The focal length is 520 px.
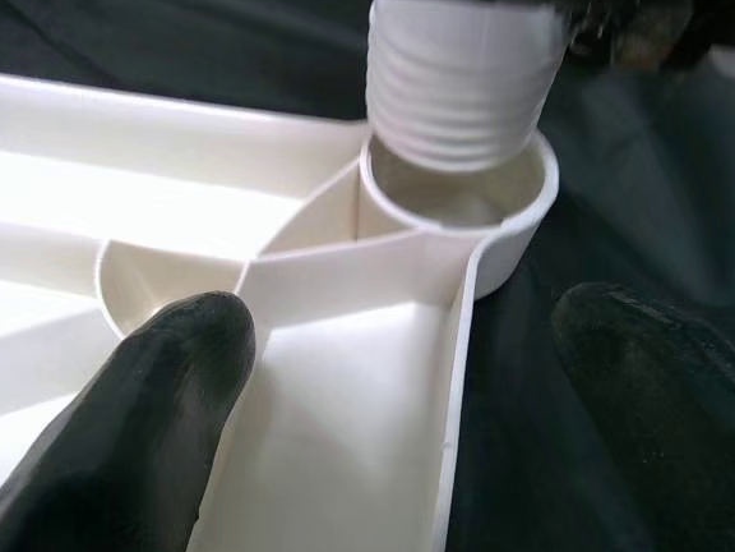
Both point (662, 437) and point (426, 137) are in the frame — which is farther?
point (426, 137)

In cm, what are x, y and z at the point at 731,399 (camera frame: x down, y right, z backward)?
(1.5, 4.5, -6.4)

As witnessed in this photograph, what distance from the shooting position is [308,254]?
0.505ft

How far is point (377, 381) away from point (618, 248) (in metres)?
0.114

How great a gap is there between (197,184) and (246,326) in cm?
14.4

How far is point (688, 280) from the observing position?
0.650ft

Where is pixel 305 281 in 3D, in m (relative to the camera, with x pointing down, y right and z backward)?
(0.002, -0.019, -0.162)

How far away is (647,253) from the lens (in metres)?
0.205

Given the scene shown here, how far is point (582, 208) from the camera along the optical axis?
0.217 metres

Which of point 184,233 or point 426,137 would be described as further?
point 184,233

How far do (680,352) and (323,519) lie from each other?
105 millimetres

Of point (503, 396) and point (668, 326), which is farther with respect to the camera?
point (503, 396)

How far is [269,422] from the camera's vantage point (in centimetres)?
15.8

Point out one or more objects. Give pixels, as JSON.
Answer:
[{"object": "corner socket", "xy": [461, 210]}]

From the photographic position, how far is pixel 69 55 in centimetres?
26.8

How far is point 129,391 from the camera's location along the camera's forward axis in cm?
6.4

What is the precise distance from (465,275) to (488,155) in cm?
3.6

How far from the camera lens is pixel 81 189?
22.3 centimetres
